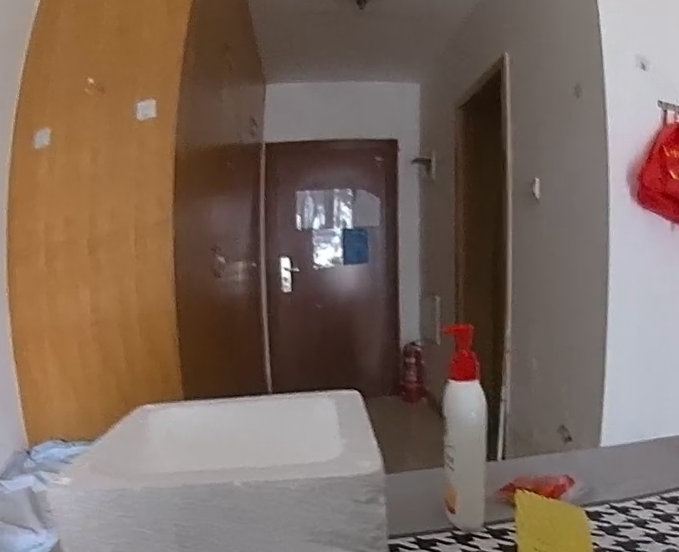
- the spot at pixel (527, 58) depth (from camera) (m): 1.99
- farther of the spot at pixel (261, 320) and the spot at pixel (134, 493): spot at pixel (261, 320)
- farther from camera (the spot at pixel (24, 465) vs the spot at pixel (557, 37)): spot at pixel (557, 37)
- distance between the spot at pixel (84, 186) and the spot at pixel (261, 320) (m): 2.51
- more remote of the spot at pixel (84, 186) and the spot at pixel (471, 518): spot at pixel (84, 186)
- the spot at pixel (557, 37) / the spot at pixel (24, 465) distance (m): 2.30
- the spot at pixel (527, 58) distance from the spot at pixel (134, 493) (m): 2.23
